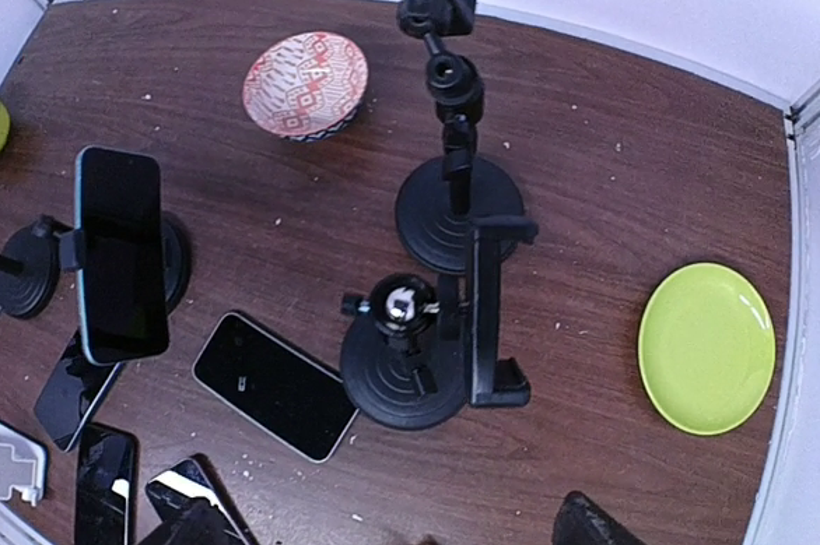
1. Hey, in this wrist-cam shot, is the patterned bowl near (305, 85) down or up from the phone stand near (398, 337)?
up
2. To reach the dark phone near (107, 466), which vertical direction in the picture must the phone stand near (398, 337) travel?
down
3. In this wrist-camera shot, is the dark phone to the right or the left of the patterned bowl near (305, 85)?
left
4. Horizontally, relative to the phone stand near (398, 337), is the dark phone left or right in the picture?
left
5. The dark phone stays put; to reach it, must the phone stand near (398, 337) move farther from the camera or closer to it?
farther
